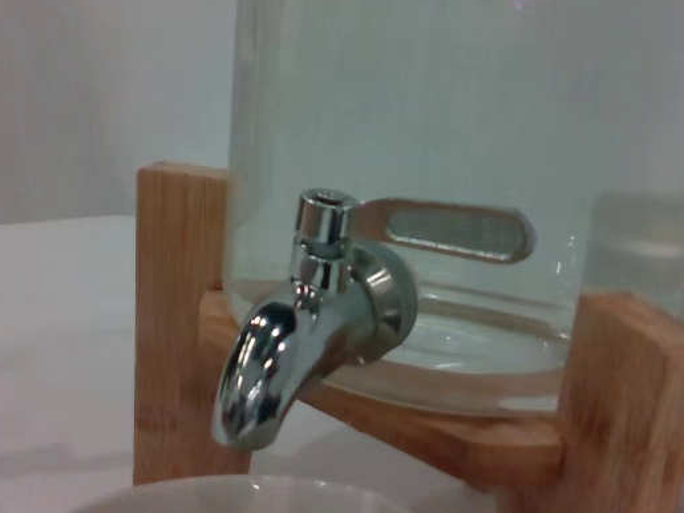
### I'd like the distance from the camera to the lever seen at x=441, y=226. Use inches. A rough figure will do. Digits only.
6

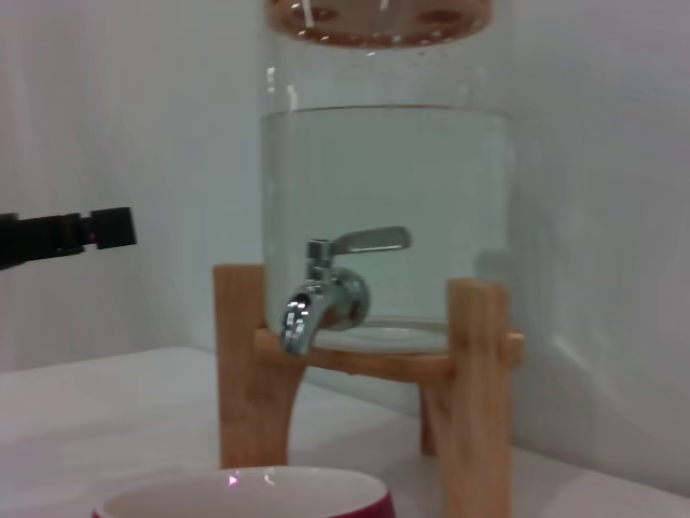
### I'd like the distance from the camera to the faucet seen at x=329, y=292. Use inches. A rough figure will do. Digits only.
13

